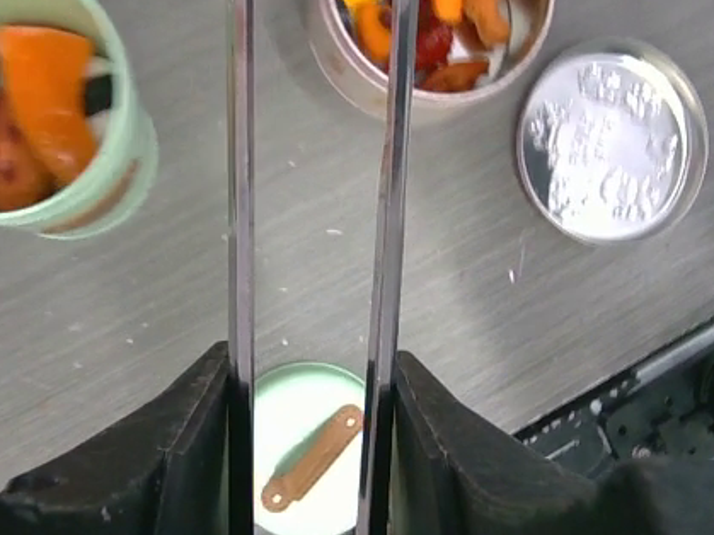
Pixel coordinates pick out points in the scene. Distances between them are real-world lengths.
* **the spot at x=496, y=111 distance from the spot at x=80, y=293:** 11.5 in
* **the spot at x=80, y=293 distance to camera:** 15.5 in
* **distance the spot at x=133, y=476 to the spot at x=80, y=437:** 14.2 in
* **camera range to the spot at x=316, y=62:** 16.8 in
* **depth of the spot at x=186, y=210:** 16.1 in
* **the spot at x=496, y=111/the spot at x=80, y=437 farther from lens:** The spot at x=496, y=111
